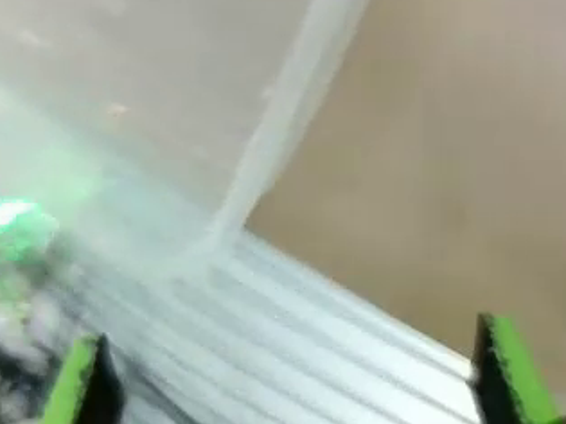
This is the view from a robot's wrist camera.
> How far away from the viewer does the surface at (295, 22) sit?
approx. 31.2 cm
> If I'm looking through this camera, how far away is the surface at (541, 112)?
approx. 27.4 cm
> I need the actual distance from the surface at (239, 383) to the surface at (405, 385), not the on-screen one.
approx. 14.5 cm
> How far from the camera would you say the surface at (239, 383) is?
approx. 54.9 cm
> what is distance of the surface at (405, 385) to the camera
approx. 49.0 cm
